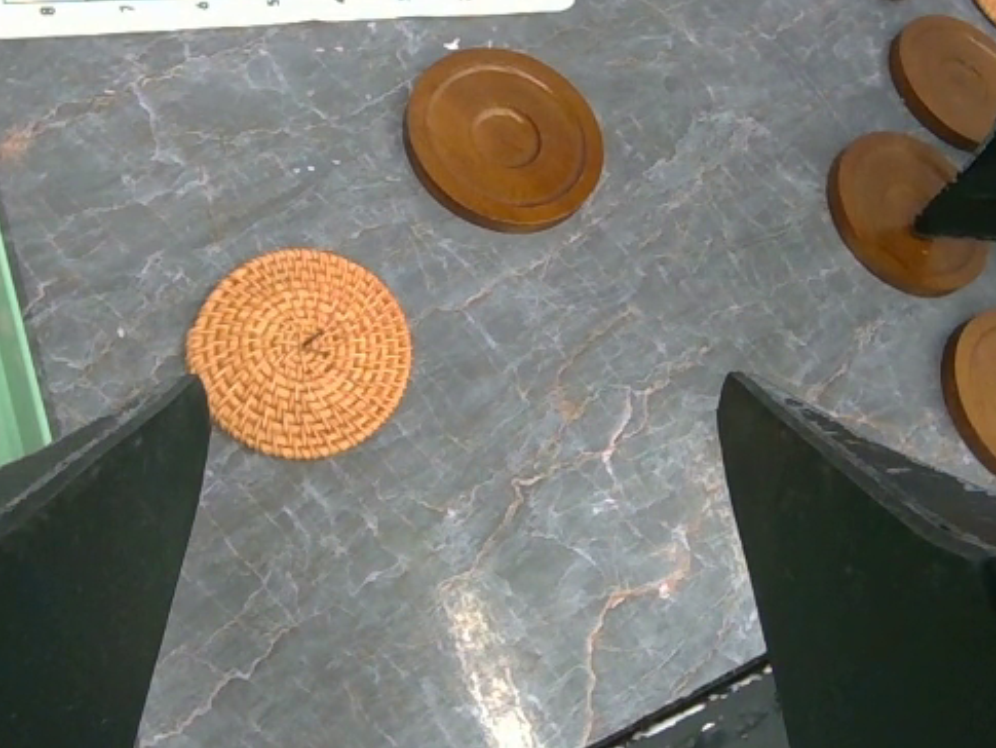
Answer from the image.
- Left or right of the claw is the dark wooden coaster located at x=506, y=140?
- right
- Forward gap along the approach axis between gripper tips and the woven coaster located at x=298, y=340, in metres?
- around 0.155 metres
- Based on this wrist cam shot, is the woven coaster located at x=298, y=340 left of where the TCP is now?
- yep
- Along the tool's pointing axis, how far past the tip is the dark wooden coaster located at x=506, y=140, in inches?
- around 11.1 inches
